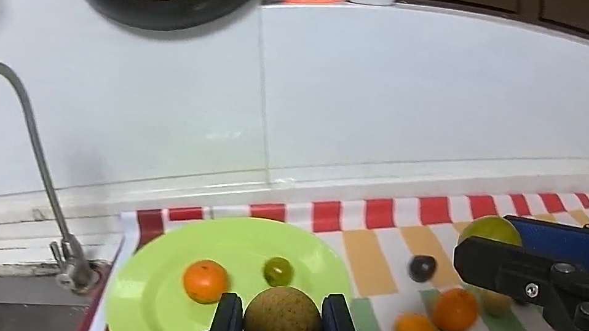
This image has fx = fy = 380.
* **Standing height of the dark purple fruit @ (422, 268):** 0.02 m
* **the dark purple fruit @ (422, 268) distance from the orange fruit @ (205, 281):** 0.20 m
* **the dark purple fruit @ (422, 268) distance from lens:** 0.34 m
